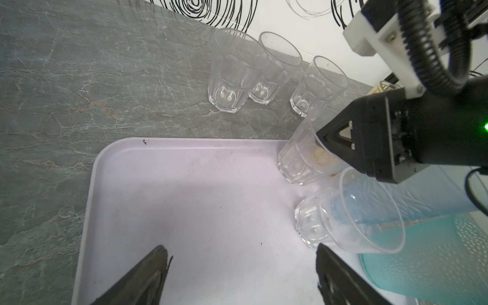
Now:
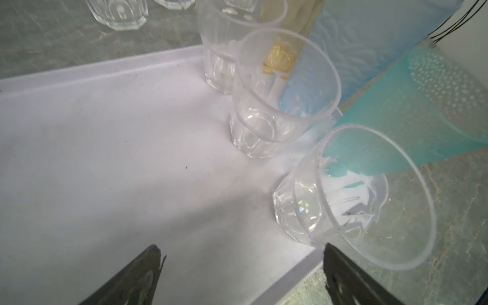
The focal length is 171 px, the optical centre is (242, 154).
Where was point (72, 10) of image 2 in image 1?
[194, 89]
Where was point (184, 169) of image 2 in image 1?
[259, 245]
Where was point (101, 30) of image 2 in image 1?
[211, 108]
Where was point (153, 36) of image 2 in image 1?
[243, 121]
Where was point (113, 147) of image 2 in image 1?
[211, 210]
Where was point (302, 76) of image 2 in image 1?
[361, 195]
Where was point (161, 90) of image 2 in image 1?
[247, 168]
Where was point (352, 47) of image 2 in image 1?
[412, 200]
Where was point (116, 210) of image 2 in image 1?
[208, 271]
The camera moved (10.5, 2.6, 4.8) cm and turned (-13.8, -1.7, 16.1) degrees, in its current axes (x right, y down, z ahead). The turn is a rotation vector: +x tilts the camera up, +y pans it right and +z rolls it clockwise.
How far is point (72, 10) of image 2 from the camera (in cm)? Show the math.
Match in image 1: (194, 89)
Lens distortion: small, but non-square pixels can throw off triangulation
Depth ≈ 21.6 cm
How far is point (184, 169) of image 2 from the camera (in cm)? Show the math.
Match in image 1: (259, 245)
Lens distortion: small, but non-square pixels can throw off triangulation
Depth ≈ 17.3 cm
